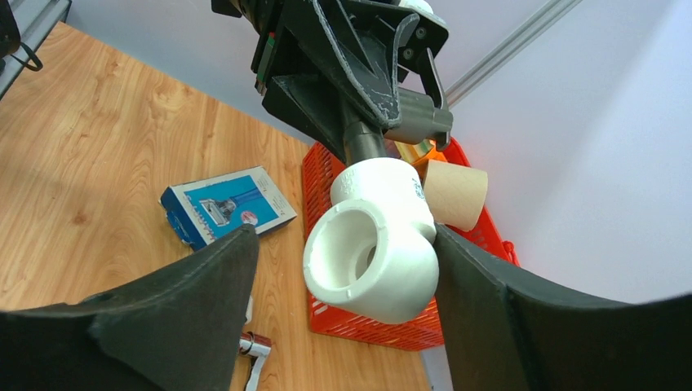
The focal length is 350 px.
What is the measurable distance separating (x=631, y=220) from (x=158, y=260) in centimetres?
67.5

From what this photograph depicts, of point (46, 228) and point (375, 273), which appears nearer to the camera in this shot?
point (375, 273)

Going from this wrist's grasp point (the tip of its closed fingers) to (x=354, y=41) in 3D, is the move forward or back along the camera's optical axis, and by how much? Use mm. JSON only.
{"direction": "forward", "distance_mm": 29}

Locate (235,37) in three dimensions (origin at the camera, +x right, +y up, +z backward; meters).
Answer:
(-0.207, 0.304, -0.675)

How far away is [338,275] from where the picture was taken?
11.3 centimetres

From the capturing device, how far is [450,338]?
0.09 m

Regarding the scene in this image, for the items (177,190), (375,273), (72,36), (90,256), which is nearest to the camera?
(375,273)

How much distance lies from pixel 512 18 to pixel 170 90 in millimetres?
712

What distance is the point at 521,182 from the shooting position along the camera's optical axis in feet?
2.21

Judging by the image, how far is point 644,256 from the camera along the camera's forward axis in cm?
50.0

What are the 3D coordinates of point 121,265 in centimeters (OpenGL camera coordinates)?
(-25.6, -8.4, -40.4)

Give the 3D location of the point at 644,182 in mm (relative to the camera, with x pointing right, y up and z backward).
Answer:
(461, 16, -529)

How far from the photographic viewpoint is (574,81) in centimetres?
66.0

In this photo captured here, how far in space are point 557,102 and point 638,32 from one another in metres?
0.16

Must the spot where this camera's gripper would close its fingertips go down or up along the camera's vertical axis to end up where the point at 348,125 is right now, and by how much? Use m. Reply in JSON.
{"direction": "up", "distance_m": 0.049}

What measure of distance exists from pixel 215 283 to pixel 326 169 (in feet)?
1.82

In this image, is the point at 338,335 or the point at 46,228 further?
the point at 338,335

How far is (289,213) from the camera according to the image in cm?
60.3

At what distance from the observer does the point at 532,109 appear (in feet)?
2.31

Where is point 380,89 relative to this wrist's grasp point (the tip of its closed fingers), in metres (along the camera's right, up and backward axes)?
(0.024, 0.068, -0.019)

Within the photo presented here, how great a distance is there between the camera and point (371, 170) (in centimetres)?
12.9

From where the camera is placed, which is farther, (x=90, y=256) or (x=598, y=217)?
(x=598, y=217)

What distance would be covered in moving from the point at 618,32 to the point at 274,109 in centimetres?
73.2

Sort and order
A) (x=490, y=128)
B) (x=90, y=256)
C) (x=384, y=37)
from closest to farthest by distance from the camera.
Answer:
(x=384, y=37)
(x=90, y=256)
(x=490, y=128)

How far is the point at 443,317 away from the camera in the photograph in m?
0.09

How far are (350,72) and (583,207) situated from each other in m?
0.58

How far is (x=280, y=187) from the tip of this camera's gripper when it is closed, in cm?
54.1
